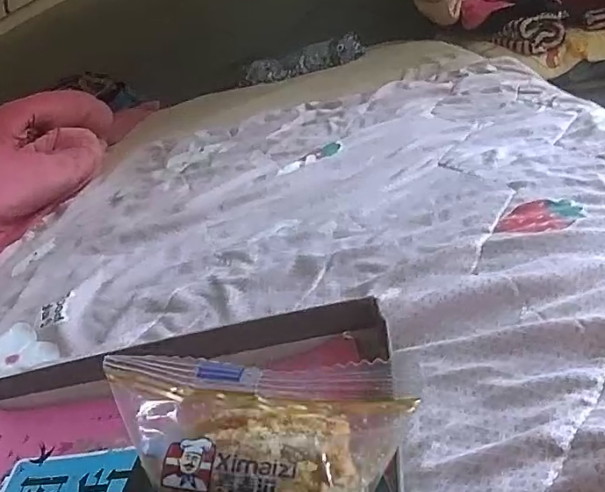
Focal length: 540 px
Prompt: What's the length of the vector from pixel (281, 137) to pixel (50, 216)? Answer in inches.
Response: roughly 16.8 inches

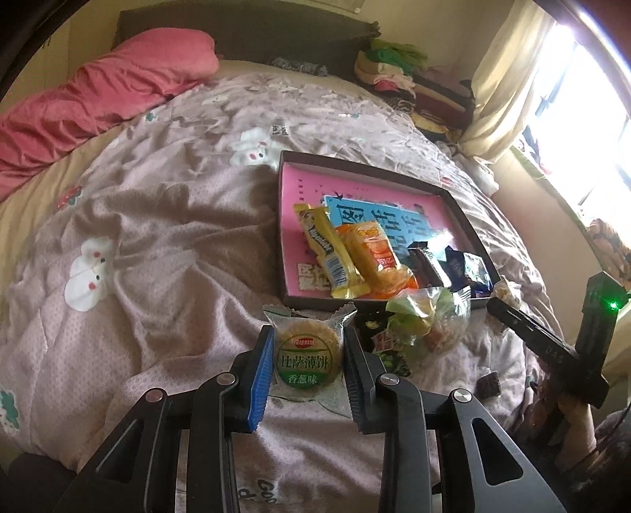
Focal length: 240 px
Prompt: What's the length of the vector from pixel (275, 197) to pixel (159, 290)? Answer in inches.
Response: roughly 6.5 inches

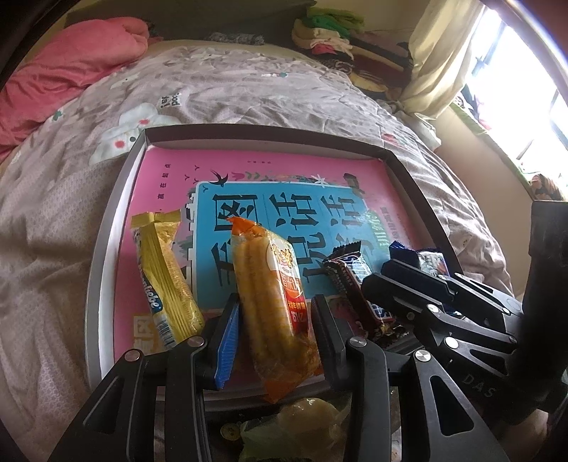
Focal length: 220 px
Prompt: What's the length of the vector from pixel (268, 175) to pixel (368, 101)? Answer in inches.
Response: roughly 24.8 inches

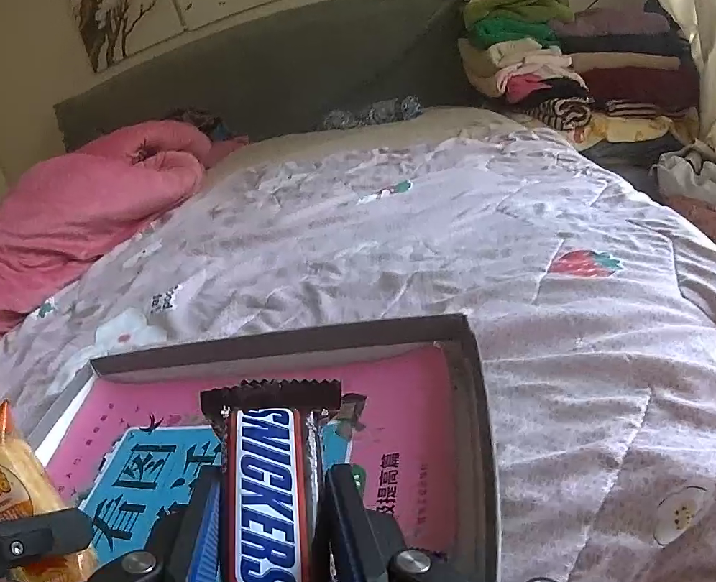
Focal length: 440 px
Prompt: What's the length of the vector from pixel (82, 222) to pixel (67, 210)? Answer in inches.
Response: roughly 1.5 inches

